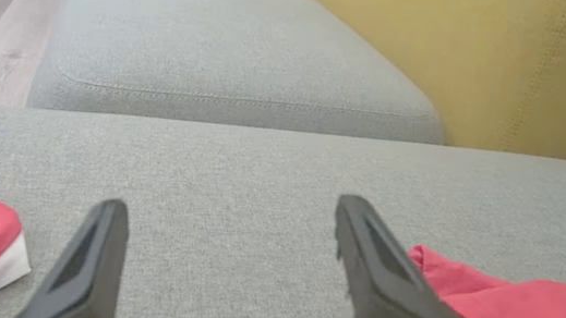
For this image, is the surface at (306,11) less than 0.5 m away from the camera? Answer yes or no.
No

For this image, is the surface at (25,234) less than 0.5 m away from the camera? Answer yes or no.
Yes

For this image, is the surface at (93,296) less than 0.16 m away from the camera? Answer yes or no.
Yes

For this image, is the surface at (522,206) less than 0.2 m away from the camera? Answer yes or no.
No

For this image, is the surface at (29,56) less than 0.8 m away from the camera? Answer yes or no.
No

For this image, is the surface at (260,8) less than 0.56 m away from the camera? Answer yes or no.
No

